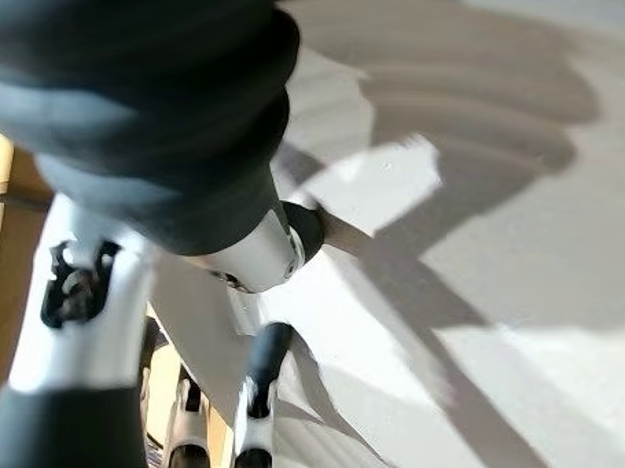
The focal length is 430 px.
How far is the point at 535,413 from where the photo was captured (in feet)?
0.413

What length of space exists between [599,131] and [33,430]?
0.120m

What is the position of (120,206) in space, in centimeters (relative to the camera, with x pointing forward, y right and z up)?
(6.8, -2.9, 0.4)

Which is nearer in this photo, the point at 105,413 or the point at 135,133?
the point at 135,133

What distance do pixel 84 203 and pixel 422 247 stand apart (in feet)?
0.281

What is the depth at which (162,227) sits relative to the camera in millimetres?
71

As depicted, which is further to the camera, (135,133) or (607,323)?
(607,323)

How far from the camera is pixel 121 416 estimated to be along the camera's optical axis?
0.089m

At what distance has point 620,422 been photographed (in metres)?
0.109

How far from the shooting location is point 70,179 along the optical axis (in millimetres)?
67

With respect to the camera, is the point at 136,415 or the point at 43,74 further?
the point at 136,415

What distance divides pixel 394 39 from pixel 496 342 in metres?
0.091

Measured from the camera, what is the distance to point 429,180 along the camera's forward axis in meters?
0.110

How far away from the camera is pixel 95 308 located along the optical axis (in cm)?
8.9

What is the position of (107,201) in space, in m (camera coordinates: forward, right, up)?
(0.068, -0.031, 0.005)

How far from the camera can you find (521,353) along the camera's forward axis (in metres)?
0.121

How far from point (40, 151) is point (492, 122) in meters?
0.080

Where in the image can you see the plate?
(577, 266)
